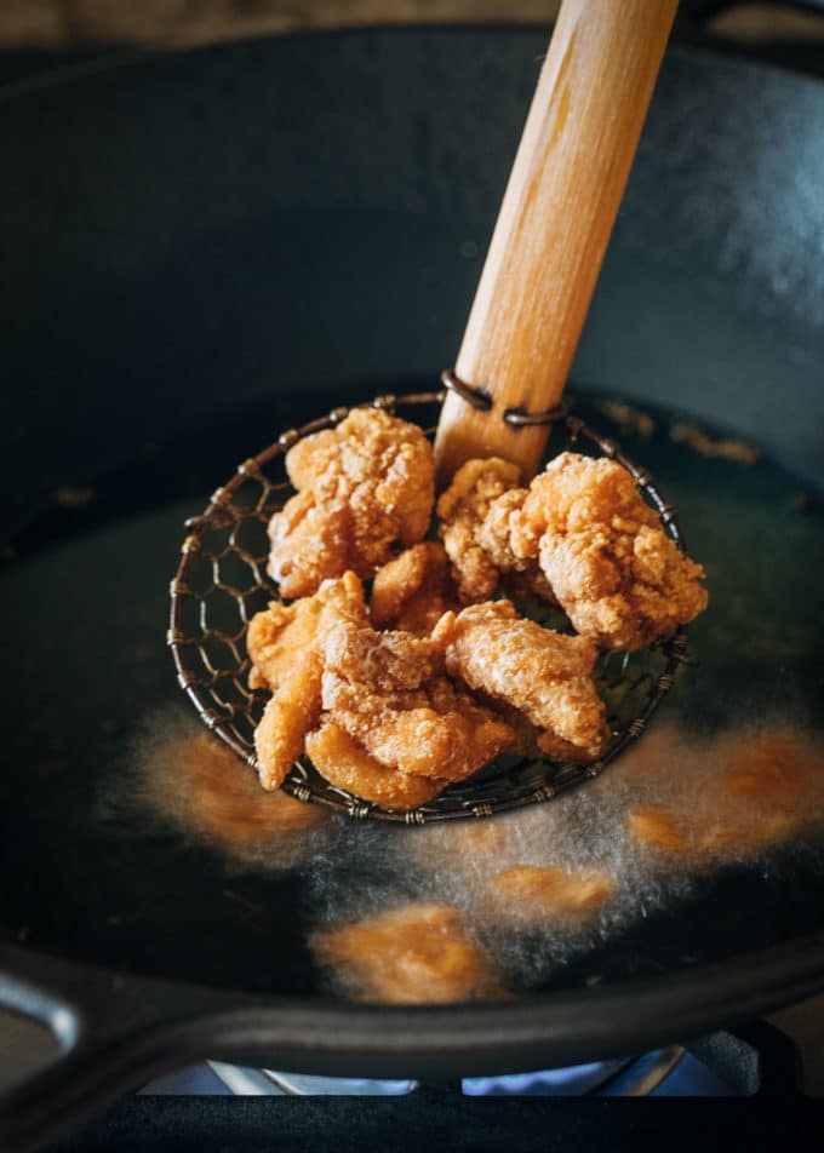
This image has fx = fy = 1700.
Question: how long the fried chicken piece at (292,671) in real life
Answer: Around 5.5 cm

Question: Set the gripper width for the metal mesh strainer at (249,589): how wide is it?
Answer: Around 13.9 cm

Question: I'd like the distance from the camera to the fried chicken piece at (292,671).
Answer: Around 43.2 cm

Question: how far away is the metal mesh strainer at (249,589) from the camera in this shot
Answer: Around 50.5 cm

